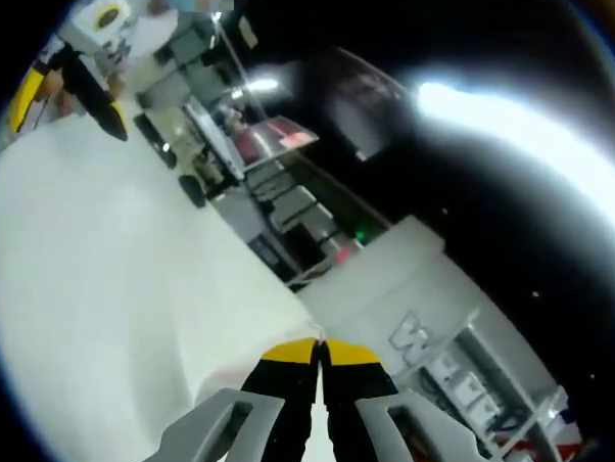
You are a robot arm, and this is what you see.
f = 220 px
Range to the spot at pixel [419, 364]? Reply in plain English. Answer: Somewhere near 1.70 m.
From this vantage point, how far off is the spot at pixel [438, 106]? Reply in plain English. Answer: Roughly 1.69 m.
Which has the lower depth value, the spot at pixel [388, 364] or the spot at pixel [384, 376]? Reply in plain English. Answer: Going with the spot at pixel [384, 376].
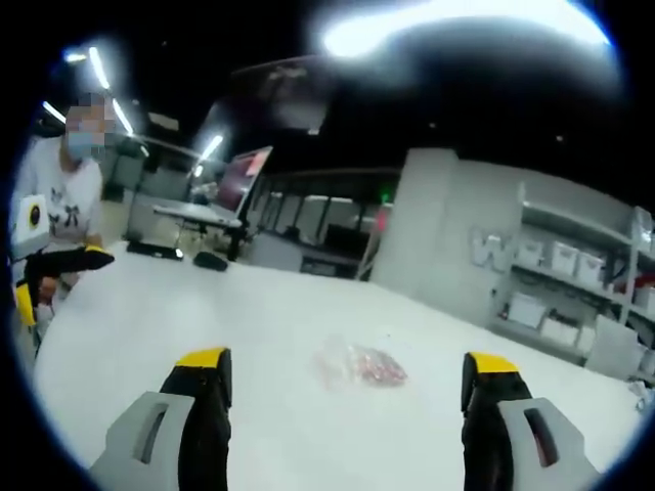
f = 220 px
Range to the spot at pixel [419, 273]? Reply in plain English. Answer: Somewhere near 2.76 m.
From this vantage point, how far off is the spot at pixel [337, 79]? Reply in plain English. Answer: Roughly 0.53 m.
Which has the lower depth value, the spot at pixel [419, 78] or the spot at pixel [368, 264]? Reply in plain English. Answer: Going with the spot at pixel [419, 78].
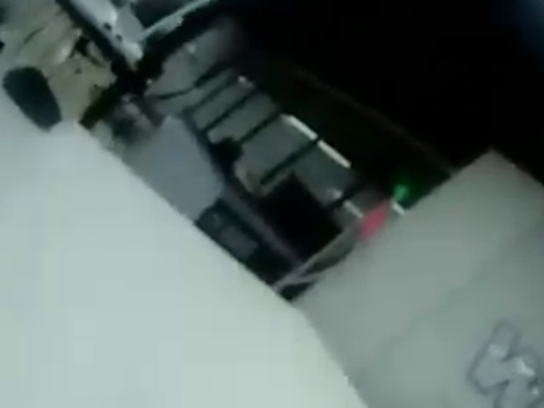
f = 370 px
Range to the spot at pixel [226, 224]? Reply in plain English. Answer: Somewhere near 2.42 m.
From this vantage point, how far off is the spot at pixel [289, 368]? Reply in plain English. Answer: Roughly 0.56 m.
Which has the lower depth value, the spot at pixel [242, 116] or the spot at pixel [497, 347]? Reply in plain English. Answer: Going with the spot at pixel [497, 347].
